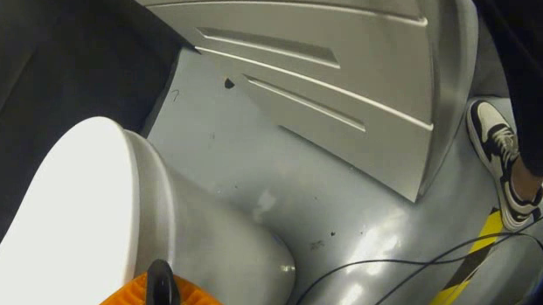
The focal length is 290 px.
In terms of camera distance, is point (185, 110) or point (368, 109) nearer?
point (368, 109)

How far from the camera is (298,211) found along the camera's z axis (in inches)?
22.25

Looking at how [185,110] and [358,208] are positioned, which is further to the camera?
[185,110]

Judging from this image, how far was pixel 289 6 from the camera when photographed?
180mm

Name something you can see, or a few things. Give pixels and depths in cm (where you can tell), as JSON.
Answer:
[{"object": "grey panelled door", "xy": [290, 16], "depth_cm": 19.4}, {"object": "thin black cable", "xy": [386, 261]}, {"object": "toilet", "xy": [203, 243]}]

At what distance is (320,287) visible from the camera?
471mm

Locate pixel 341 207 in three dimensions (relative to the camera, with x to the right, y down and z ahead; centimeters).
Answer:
(13.9, 11.5, 53.1)

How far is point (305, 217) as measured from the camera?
554 millimetres

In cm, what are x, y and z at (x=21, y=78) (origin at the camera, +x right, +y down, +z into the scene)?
(-77.9, -29.9, 63.6)

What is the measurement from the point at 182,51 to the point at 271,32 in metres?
1.13

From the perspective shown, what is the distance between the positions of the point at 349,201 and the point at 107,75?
95.0 centimetres

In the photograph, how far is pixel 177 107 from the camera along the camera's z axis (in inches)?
35.27

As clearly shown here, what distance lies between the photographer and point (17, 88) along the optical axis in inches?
24.85

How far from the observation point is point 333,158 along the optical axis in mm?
581

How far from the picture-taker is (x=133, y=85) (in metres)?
1.02

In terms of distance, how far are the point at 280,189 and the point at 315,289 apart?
0.25 metres

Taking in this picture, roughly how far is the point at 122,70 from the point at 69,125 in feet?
1.08

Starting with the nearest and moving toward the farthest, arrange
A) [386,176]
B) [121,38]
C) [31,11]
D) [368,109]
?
[368,109] → [386,176] → [31,11] → [121,38]
